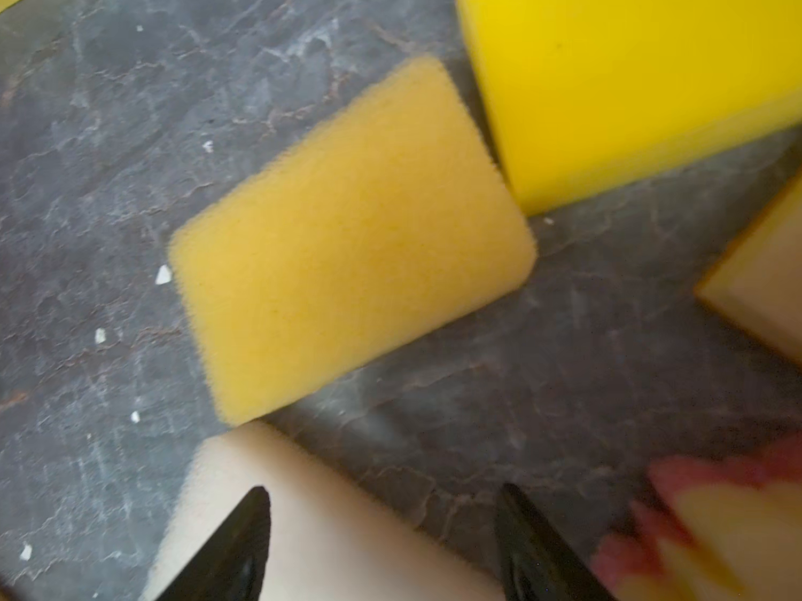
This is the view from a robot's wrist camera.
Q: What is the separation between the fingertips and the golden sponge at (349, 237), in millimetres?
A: The golden sponge at (349, 237) is 70 millimetres away.
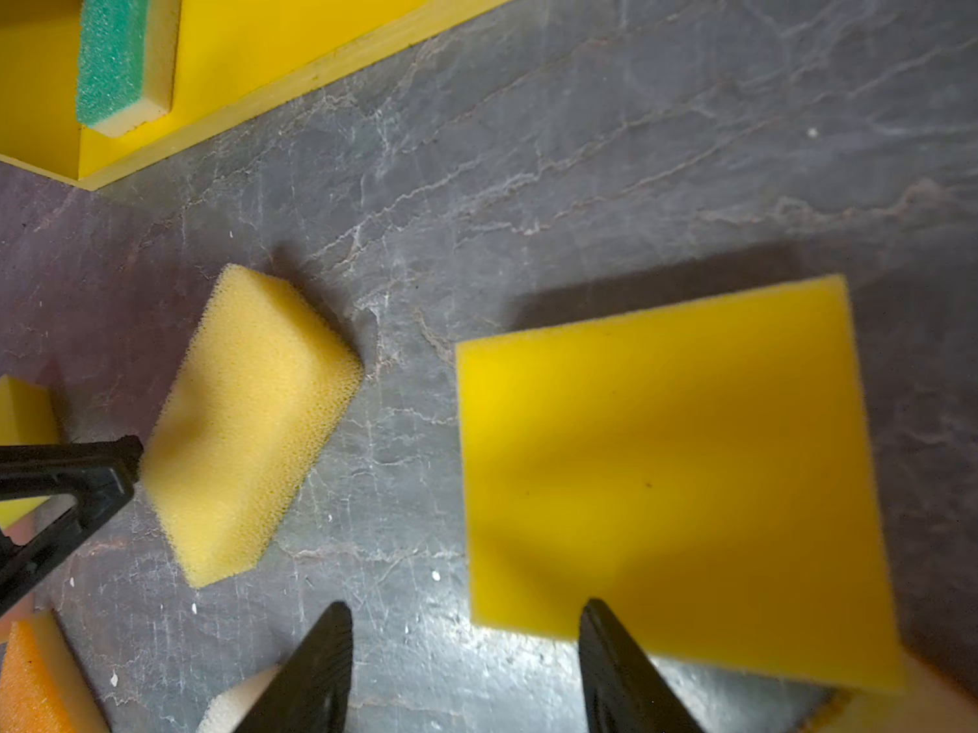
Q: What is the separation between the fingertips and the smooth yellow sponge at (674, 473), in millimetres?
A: The smooth yellow sponge at (674, 473) is 56 millimetres away.
